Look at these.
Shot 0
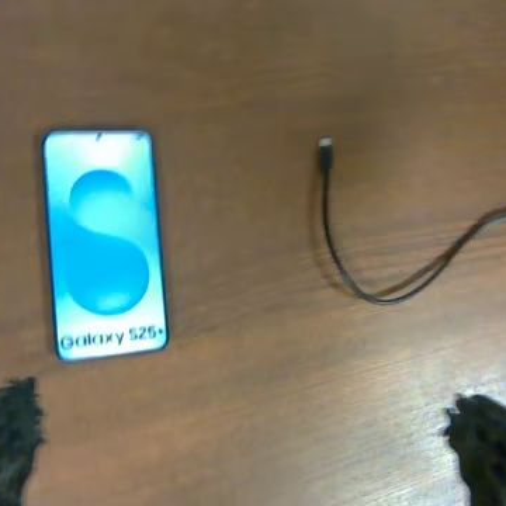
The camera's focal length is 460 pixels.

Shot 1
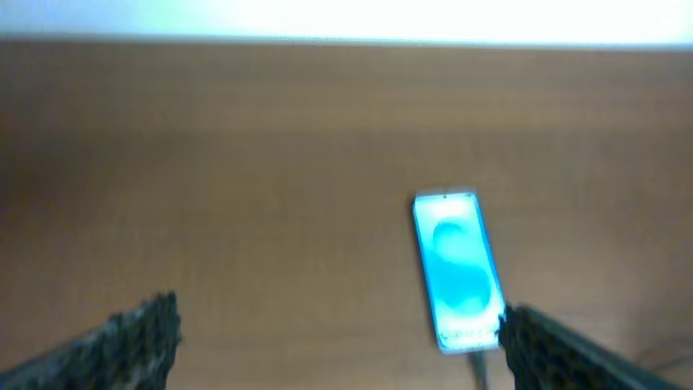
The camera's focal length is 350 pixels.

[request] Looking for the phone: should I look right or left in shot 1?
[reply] Right
